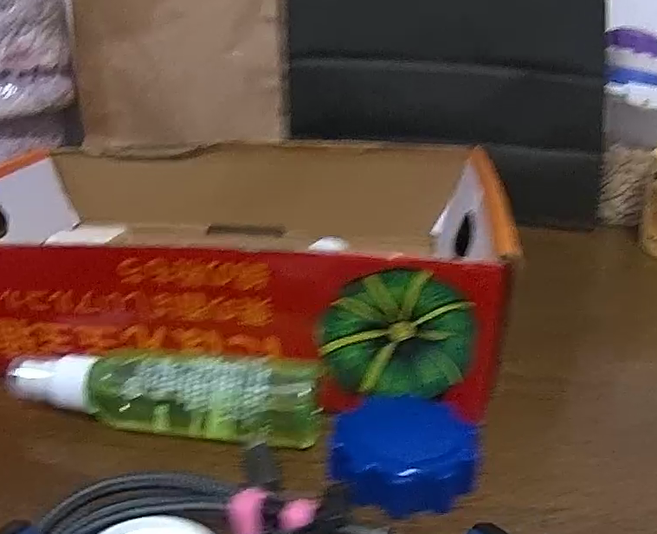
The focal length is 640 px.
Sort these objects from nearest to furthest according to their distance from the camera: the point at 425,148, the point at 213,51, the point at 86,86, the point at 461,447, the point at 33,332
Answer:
the point at 461,447 < the point at 33,332 < the point at 425,148 < the point at 213,51 < the point at 86,86

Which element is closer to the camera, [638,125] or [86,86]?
[638,125]

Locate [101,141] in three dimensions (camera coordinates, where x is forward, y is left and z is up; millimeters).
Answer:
(597, 217, 128)

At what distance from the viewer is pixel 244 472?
22.0 centimetres

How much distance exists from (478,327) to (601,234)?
32.6 centimetres

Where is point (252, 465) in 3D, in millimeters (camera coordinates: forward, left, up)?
(208, 25, -66)

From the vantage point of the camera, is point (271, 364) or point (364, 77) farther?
point (364, 77)

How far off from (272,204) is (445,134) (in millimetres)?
152

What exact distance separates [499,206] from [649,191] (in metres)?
0.25

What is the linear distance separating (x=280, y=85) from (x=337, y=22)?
3.46 inches

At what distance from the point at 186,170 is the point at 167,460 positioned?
28.7 centimetres

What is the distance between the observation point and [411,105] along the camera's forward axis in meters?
0.50

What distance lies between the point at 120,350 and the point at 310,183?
23.9 centimetres

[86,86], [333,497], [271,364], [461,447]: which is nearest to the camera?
[333,497]

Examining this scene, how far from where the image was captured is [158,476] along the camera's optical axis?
7.54 inches

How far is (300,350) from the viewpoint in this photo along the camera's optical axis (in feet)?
0.81

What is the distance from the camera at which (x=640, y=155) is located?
49.7 centimetres

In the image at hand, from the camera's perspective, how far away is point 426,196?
0.45m

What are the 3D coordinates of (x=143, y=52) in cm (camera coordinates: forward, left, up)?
(55.4, 16.3, 20.3)

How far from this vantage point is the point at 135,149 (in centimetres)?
47.2

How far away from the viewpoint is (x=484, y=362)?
23.5cm

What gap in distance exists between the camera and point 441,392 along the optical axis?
24.3 cm

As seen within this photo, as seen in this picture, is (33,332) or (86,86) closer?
(33,332)
